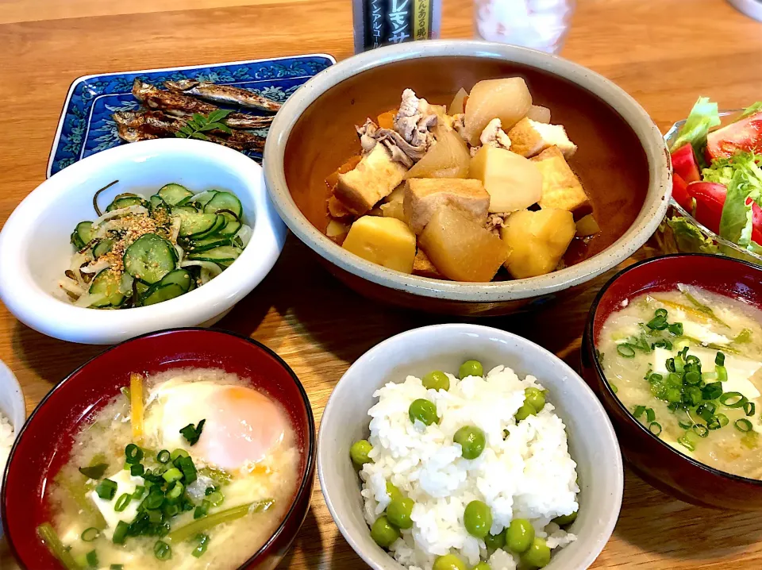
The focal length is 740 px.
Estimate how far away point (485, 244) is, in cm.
34.4
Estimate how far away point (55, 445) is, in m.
0.29
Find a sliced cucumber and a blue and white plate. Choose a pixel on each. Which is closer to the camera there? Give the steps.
Sliced cucumber: at (150, 258), depth ≈ 36.4 cm
Blue and white plate: at (117, 97), depth ≈ 48.9 cm
Depths: 36.4 < 48.9
Closer to the camera: sliced cucumber
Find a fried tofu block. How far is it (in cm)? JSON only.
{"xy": [444, 198], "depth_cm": 34.7}
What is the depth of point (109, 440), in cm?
29.9
